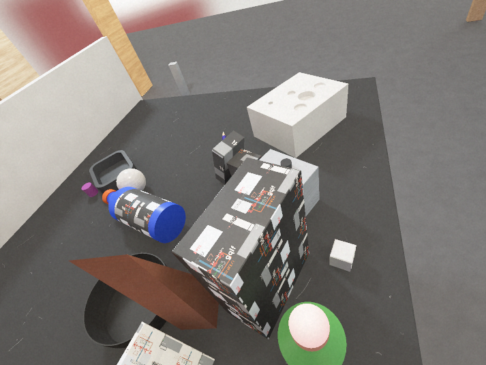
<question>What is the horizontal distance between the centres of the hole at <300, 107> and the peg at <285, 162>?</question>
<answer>16 centimetres</answer>
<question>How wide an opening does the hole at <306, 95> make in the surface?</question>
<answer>4 centimetres</answer>
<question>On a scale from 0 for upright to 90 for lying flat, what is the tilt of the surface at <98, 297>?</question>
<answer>6°</answer>
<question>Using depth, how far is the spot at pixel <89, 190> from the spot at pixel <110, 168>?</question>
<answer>8 centimetres</answer>
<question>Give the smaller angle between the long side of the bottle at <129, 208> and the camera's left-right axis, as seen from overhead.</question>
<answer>31°</answer>
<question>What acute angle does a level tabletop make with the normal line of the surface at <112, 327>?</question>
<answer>90°</answer>
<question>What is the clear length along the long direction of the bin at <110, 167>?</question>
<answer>9 centimetres</answer>
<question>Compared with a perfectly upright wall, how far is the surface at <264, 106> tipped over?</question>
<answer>89°</answer>
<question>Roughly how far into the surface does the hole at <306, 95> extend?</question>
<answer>1 centimetre</answer>
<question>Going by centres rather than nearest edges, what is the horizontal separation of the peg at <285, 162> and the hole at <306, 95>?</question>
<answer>21 centimetres</answer>
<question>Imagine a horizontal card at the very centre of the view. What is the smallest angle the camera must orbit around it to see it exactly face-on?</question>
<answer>45°</answer>
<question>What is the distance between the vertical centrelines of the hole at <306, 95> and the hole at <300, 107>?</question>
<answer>4 centimetres</answer>
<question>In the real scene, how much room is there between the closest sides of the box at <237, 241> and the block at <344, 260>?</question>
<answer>3 centimetres</answer>
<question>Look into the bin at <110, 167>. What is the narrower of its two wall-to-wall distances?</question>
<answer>7 centimetres</answer>
